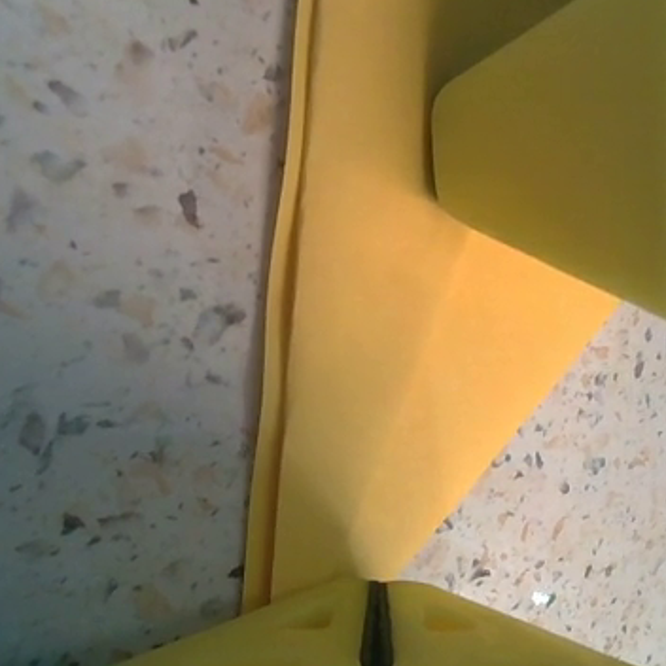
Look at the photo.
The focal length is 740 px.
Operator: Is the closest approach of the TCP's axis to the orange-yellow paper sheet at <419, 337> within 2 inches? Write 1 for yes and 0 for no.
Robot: 1
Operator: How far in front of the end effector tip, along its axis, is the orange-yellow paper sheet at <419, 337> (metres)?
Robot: 0.018 metres
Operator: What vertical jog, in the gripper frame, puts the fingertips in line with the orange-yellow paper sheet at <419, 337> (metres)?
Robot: 0.031 metres up
